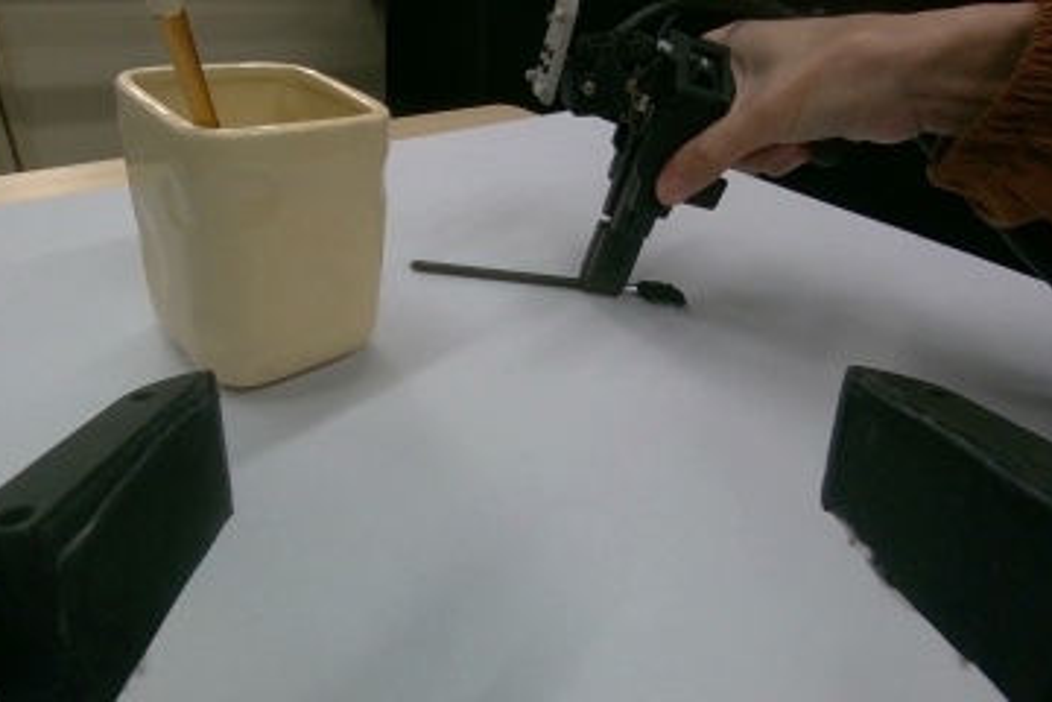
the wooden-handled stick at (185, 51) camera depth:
7.1 inches
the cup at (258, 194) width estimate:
3.8 inches
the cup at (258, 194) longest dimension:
5.3 inches
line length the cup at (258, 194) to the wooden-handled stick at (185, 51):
1.9 inches
